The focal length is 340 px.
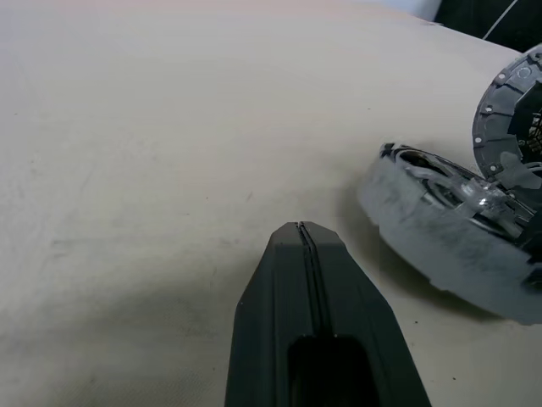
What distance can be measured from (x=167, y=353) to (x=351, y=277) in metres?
0.057

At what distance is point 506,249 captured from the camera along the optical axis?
10.1cm

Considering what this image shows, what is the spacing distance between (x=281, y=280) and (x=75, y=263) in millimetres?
77

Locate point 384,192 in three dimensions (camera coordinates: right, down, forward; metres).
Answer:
(0.040, -0.004, 0.118)

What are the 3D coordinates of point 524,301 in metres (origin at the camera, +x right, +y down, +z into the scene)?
(0.079, 0.030, 0.102)

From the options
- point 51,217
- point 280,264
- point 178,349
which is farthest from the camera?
point 51,217

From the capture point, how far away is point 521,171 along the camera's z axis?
0.466ft

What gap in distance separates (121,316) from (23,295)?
30 mm

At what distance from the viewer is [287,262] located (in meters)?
0.071

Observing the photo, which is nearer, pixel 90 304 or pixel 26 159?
pixel 90 304

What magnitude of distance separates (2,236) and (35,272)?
0.020m

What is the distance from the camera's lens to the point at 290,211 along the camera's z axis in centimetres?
14.1

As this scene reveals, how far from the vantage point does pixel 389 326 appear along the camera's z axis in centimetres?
6.2

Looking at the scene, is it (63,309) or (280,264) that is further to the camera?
(63,309)

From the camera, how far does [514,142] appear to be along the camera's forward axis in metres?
0.147

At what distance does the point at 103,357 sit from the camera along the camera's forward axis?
0.088 meters

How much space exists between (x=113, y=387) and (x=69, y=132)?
0.119 meters

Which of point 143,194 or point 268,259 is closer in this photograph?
point 268,259

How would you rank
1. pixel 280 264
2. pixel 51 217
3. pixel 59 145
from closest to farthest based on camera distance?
pixel 280 264 < pixel 51 217 < pixel 59 145

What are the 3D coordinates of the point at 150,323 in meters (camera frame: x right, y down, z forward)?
(-0.035, 0.035, 0.097)

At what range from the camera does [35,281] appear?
10.1 centimetres

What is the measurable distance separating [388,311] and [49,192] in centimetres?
12.7

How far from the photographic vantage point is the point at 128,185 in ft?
0.449
